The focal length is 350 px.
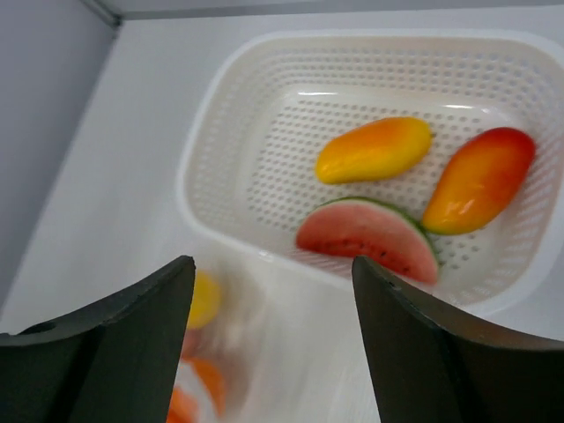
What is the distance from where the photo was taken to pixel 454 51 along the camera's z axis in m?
0.306

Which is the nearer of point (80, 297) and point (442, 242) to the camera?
point (442, 242)

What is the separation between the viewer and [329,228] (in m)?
0.355

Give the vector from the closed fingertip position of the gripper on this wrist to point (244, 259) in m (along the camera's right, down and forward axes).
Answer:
(-0.042, 0.035, 0.277)

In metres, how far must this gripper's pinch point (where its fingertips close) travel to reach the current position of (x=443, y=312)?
0.077

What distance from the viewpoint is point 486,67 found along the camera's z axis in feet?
1.001

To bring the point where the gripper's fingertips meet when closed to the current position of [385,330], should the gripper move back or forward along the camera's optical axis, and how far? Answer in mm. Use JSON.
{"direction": "back", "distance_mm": 43}

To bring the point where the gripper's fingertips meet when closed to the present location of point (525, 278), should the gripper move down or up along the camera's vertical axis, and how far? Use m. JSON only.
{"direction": "down", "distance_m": 0.023}

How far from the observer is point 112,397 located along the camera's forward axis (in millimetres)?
75

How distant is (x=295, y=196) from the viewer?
414mm

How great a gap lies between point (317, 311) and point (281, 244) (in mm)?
82

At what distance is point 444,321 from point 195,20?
25.32 inches

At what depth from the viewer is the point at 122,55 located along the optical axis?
0.649 metres

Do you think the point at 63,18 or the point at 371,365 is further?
the point at 63,18

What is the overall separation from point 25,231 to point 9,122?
211 millimetres

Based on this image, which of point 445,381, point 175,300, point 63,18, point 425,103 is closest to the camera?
point 445,381

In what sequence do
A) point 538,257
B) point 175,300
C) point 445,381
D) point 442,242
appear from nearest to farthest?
point 445,381, point 175,300, point 538,257, point 442,242

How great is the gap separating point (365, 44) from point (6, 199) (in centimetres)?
69.2

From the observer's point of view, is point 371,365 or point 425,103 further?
point 425,103

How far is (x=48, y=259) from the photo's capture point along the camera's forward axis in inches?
23.32

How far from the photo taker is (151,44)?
2.032 feet

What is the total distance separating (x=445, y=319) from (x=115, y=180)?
58.2 cm

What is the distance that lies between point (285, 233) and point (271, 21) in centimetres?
32.5

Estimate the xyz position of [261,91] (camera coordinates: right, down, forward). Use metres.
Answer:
(-0.026, -0.156, 0.437)

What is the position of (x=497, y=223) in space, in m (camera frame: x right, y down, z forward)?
(0.200, 0.008, 0.318)

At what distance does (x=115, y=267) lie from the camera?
51.7 centimetres

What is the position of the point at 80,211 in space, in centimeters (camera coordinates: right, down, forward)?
(-34.5, -0.6, 58.7)
